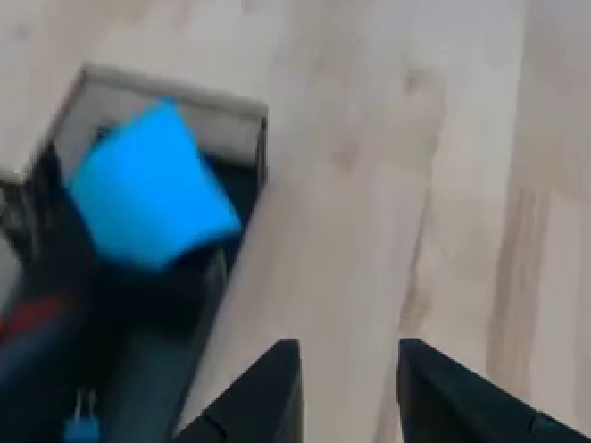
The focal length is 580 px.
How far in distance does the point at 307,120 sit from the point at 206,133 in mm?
88

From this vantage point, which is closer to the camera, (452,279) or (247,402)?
(247,402)

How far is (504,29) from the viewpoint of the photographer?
449 mm

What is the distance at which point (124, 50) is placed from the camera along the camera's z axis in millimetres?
405

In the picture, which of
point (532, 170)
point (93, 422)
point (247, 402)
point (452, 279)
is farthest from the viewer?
point (532, 170)

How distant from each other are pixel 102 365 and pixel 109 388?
0.012 m

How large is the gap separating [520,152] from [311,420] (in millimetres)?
227

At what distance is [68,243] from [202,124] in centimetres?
9.6

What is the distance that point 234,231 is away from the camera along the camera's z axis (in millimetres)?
303

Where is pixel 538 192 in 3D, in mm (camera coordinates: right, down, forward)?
(154, -18, 367)

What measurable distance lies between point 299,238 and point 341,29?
0.184 metres

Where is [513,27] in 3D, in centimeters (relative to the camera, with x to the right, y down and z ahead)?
(16.7, -14.8, 45.1)

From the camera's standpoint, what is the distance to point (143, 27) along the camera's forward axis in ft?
1.374

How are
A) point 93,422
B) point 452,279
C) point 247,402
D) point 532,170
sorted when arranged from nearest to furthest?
1. point 247,402
2. point 93,422
3. point 452,279
4. point 532,170

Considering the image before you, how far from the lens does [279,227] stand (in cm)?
33.8

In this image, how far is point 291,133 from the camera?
1.239 feet

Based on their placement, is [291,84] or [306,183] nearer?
[306,183]

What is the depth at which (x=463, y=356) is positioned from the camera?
301mm

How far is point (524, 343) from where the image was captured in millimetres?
308

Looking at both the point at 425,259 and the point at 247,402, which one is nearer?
the point at 247,402

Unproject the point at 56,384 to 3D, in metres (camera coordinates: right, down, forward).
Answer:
(-0.113, 0.077, 0.265)

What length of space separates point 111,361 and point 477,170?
0.816 feet

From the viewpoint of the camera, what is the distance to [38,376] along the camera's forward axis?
25.2 cm
